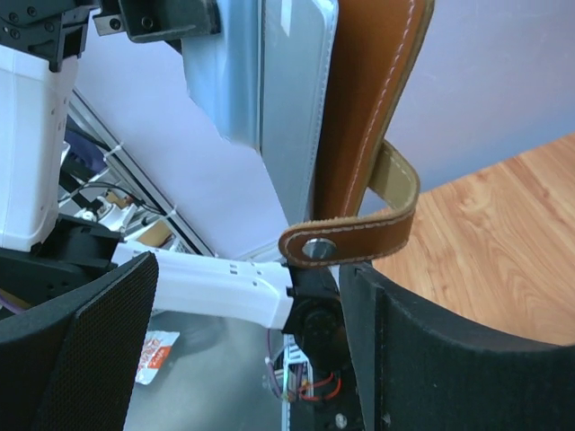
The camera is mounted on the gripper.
Q1. How far ahead along the tool axis is the brown leather cover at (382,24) from the TCP?
A1. 1.8 cm.

Q2. Is the brown leather cover on the gripper's right or left side?
A2. Right.

